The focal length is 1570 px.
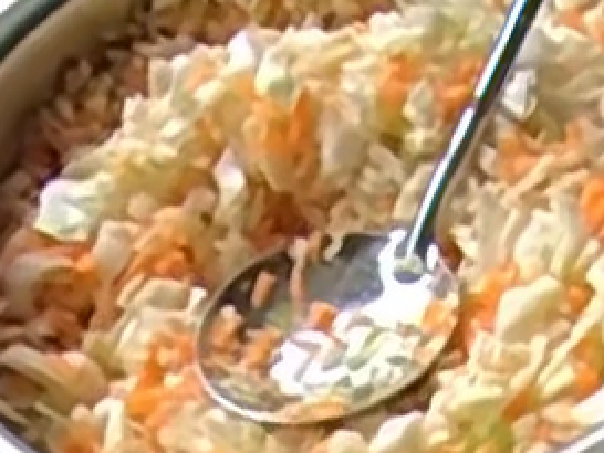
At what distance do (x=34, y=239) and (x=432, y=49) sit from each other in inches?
3.72

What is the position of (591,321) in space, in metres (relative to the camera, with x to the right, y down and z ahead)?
(0.055, 0.018, 0.298)

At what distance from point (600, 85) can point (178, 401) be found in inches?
4.33

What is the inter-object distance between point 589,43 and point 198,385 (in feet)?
0.370

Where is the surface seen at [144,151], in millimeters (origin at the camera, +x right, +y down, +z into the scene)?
(-34, -17, 353)

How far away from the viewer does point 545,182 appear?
0.320 meters

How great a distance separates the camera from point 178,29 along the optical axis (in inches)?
15.32

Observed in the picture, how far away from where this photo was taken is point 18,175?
0.370 m

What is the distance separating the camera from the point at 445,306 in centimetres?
31.5

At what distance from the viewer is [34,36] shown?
376mm

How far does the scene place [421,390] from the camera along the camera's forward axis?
1.009 feet

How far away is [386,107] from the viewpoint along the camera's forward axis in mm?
336

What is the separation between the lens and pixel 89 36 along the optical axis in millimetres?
386

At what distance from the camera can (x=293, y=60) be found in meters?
0.359

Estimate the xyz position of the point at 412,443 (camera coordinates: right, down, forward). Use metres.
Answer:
(0.020, 0.039, 0.284)
